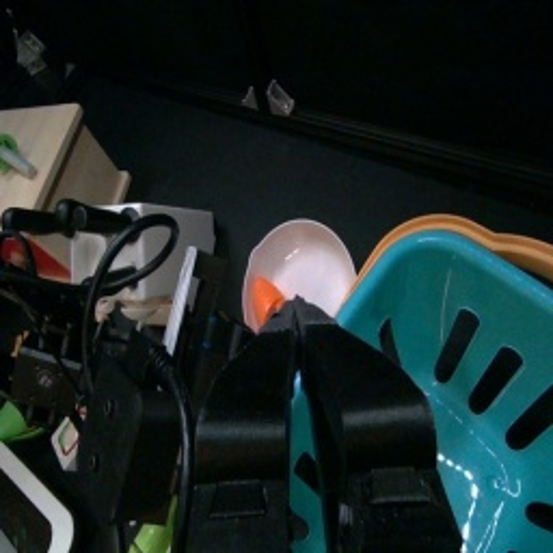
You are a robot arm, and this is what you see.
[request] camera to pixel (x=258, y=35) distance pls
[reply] 40.1 cm
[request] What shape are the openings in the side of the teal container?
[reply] They are elongated slots with rounded ends.
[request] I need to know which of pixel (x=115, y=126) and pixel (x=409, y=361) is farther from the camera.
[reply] Pixel (x=115, y=126)
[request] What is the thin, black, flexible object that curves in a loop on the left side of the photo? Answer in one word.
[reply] Cable
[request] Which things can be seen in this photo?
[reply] In view are a black gripper, a pale bowl with an orange item, a teal basket with an orange one behind it, black cables, a metallic box and a light wooden box.
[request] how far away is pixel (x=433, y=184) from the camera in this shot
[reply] 37.7 cm
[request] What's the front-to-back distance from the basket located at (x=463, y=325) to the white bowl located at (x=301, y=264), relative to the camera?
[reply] 11.7 cm
